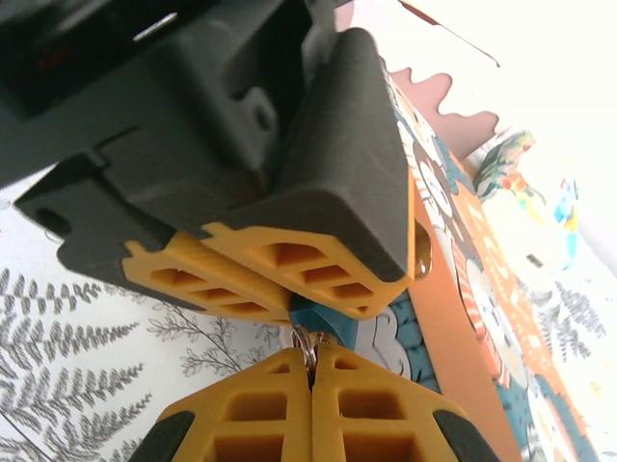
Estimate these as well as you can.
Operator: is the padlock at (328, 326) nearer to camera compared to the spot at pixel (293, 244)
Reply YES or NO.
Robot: NO
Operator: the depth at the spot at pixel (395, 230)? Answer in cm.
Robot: It's about 6.9 centimeters away.
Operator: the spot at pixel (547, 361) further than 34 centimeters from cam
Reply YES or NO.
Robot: NO
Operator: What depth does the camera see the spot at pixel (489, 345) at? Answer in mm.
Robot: I'd say 112 millimeters.
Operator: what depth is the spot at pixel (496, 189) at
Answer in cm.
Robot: The spot at pixel (496, 189) sits about 30.9 centimeters away.
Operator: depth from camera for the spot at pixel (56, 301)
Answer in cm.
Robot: I'd say 15.5 centimeters.
